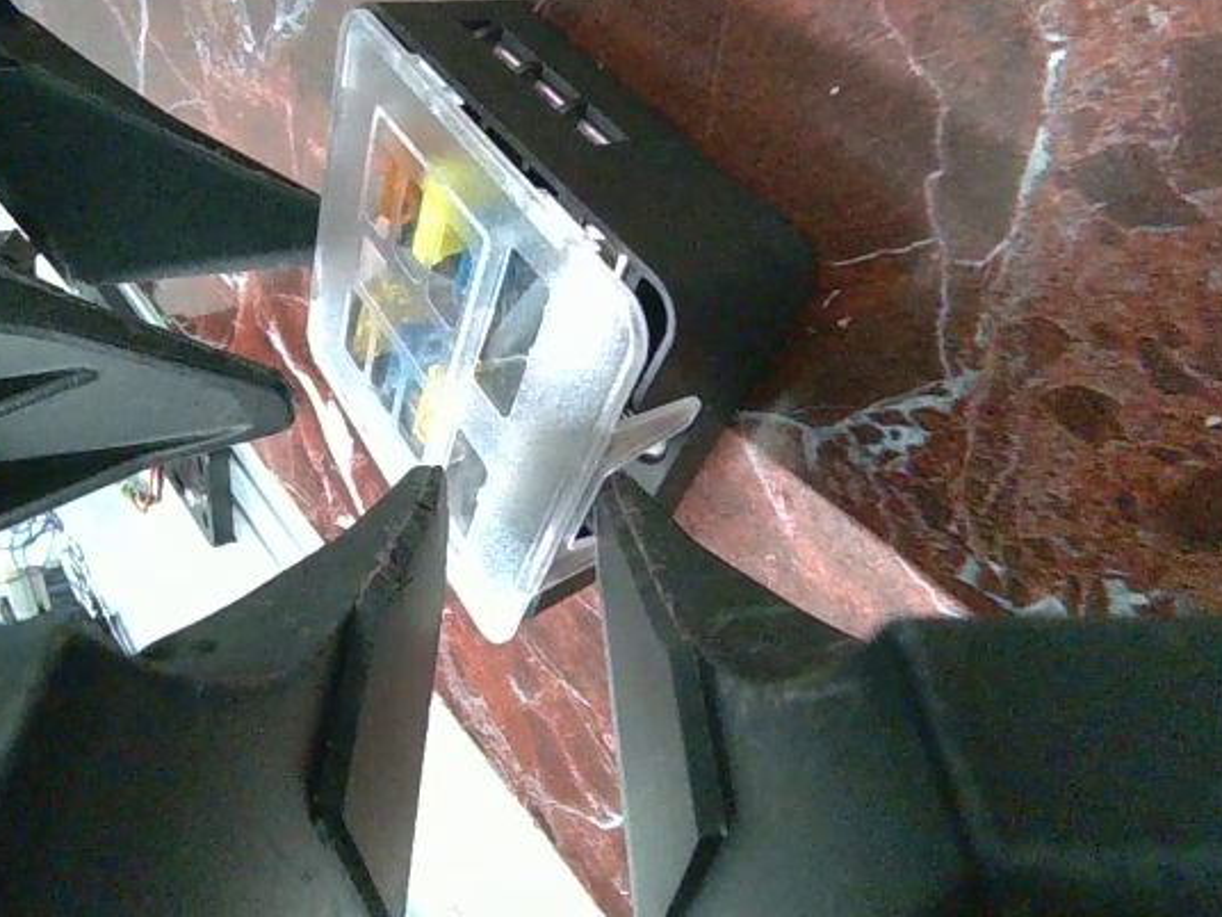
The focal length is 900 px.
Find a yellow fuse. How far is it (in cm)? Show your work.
Position in the image: (436, 233)
Endpoints: (440, 181), (440, 261)
Apparent size = 261 - 181 = 80 px
Physical size ≈ 1.3 cm
Depth = focal length · physical size / apparent size = 900 · 1.3 / 80 = 14.6 cm
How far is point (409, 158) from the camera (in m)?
0.150
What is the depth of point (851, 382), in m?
0.136
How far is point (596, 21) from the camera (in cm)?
15.7
